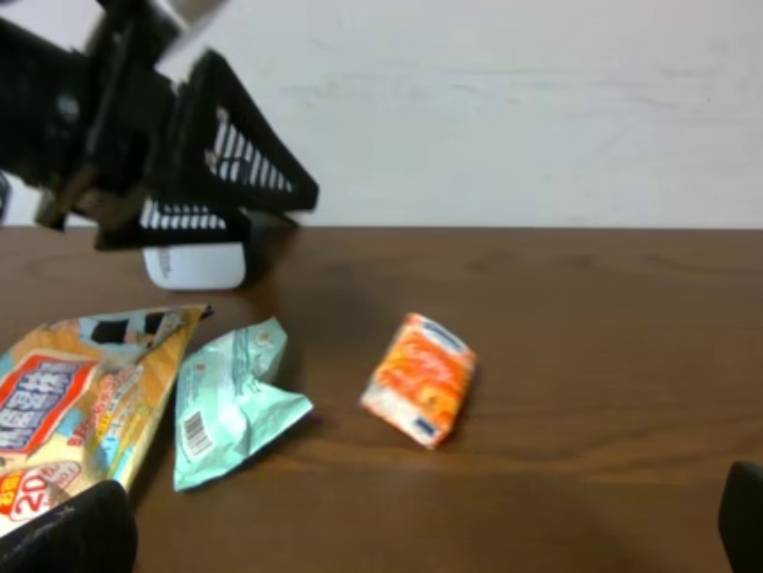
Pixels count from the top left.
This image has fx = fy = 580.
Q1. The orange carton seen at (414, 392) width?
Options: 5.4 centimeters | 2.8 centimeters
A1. 5.4 centimeters

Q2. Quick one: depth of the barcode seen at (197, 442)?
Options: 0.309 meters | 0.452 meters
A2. 0.309 meters

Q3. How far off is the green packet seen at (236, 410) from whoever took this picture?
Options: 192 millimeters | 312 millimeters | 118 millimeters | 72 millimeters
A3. 312 millimeters

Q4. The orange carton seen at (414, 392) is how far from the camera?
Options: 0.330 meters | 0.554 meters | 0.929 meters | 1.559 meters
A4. 0.330 meters

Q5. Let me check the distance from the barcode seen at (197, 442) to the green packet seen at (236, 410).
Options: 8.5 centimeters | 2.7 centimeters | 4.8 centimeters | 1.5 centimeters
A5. 2.7 centimeters

